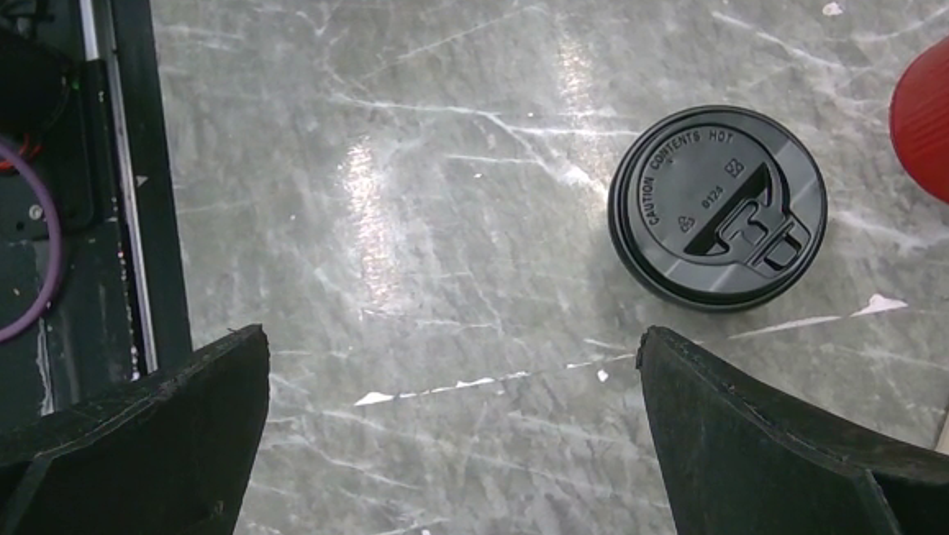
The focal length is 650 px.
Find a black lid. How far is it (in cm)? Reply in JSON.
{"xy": [718, 194], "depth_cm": 27.0}
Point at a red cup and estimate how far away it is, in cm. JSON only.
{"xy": [941, 104], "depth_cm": 32.5}
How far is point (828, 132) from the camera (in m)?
0.377
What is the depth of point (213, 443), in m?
0.117
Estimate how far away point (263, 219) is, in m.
0.421
